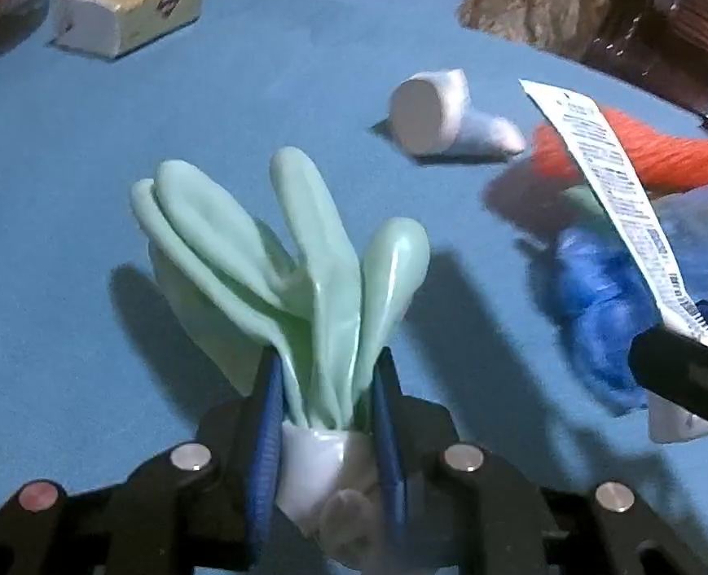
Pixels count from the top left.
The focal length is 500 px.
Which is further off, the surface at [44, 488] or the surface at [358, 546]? I think the surface at [358, 546].
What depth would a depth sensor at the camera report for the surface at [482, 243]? Its depth is about 269 mm.
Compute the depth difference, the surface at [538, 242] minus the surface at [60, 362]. That's about 101 mm.
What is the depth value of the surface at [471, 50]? Roughly 452 mm.
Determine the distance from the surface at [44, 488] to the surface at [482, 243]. They're about 243 mm apart.
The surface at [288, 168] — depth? It's roughly 136 mm from the lens.
